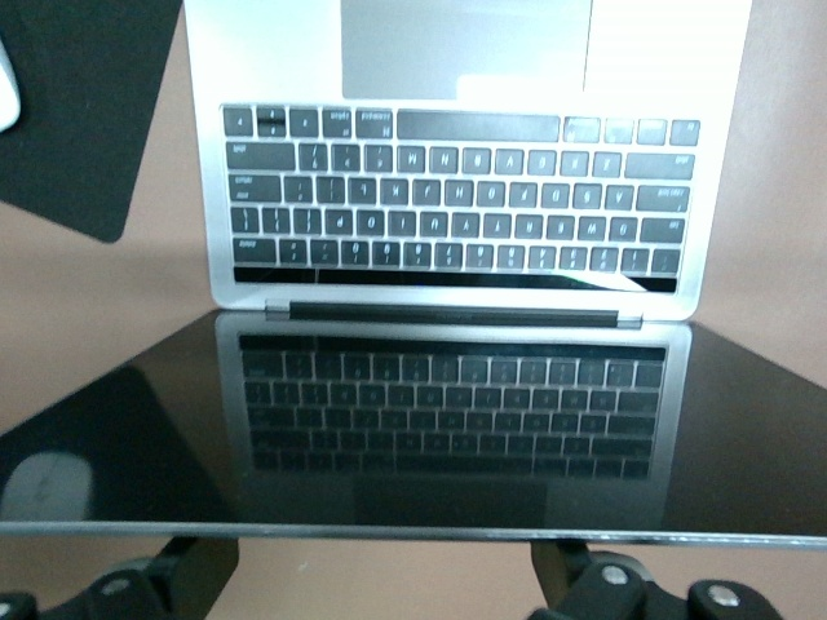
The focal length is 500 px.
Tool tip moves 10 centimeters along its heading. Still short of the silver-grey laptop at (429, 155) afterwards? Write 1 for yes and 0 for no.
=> 1
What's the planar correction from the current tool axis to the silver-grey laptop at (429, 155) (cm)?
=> 1.7 centimeters to the right, 14.3 centimeters up
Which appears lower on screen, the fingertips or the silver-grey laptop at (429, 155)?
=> the fingertips
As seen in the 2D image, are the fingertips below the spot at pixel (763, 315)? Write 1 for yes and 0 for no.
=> 1
